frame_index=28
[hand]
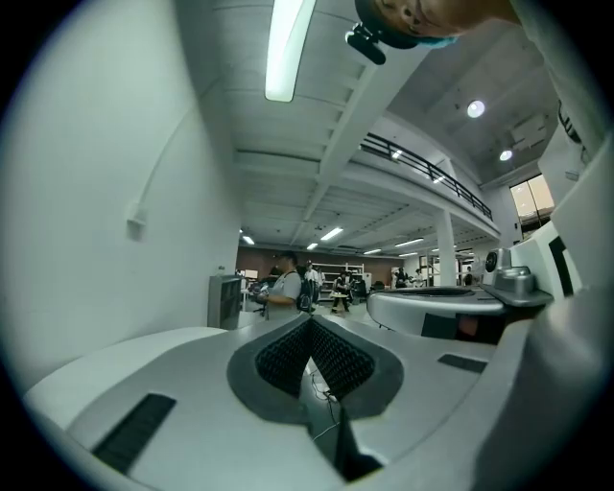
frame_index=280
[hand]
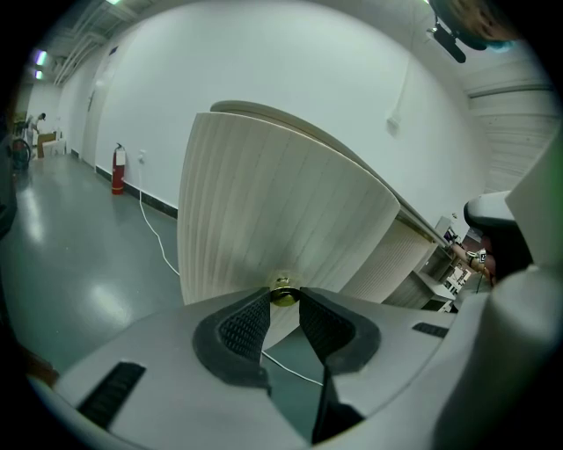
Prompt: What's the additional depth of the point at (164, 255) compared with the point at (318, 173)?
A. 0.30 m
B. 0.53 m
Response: B.

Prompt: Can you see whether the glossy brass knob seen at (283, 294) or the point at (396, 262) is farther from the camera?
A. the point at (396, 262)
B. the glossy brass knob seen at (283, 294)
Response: A.

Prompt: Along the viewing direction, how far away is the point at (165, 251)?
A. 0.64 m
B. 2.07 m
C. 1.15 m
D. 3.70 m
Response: A.

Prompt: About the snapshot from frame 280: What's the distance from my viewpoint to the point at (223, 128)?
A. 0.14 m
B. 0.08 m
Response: B.

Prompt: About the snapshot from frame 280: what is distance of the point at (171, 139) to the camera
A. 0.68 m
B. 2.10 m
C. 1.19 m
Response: A.

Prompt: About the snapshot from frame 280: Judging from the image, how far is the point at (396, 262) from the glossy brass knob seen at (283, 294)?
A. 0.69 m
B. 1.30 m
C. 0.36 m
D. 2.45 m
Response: A.

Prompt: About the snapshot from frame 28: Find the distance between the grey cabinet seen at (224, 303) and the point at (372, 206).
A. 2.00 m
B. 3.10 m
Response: B.

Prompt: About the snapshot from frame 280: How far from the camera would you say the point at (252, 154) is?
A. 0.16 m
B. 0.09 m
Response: B.

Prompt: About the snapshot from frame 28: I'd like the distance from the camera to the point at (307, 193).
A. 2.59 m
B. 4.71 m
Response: A.

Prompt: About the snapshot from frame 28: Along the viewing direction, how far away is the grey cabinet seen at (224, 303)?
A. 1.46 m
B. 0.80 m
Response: A.

